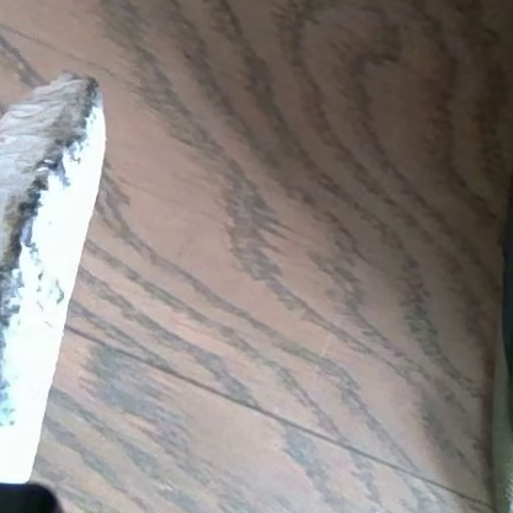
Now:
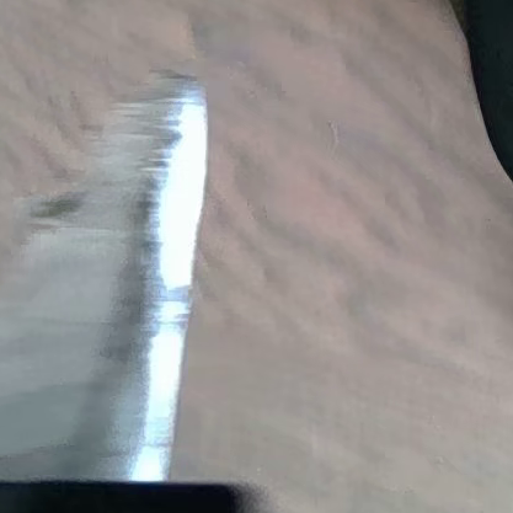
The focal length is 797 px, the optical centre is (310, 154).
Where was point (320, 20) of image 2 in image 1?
[271, 371]
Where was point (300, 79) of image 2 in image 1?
[226, 436]
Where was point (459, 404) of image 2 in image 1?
out of view
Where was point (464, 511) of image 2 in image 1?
out of view
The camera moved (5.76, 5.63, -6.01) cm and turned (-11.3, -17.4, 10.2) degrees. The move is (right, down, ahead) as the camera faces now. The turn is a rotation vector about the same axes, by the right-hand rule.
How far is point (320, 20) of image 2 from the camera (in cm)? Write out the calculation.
Match in image 1: (271, 371)
Lens distortion: small
Without the rotation = (271, 371) rotated by (11.3, 17.4, -10.2) degrees = (540, 195)
Disparity in x = 540 - 320 = 220 px
Pixels from centre = 540 - 310 = 230 px
Depth = (focal length × move right - pixels from centre × move ahead) / disparity = (797 × 5.76 - 230 × (-6.01)) / 220 = (4590.72 - (-1382.3)) / 220 = 5973.02 / 220 = 27.2 cm
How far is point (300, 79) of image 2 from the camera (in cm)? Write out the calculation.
Match in image 1: (226, 436)
Lens distortion: small
Without the rotation = (226, 436) rotated by (11.3, 17.4, -10.2) degrees = (505, 261)
Disparity in x = 505 - 300 = 205 px
Pixels from centre = 505 - 310 = 195 px
Depth = (focal length × move right - pixels from centre × move ahead) / disparity = (797 × 5.76 - 195 × (-6.01)) / 205 = (4590.72 - (-1171.95)) / 205 = 5762.67 / 205 = 28.1 cm
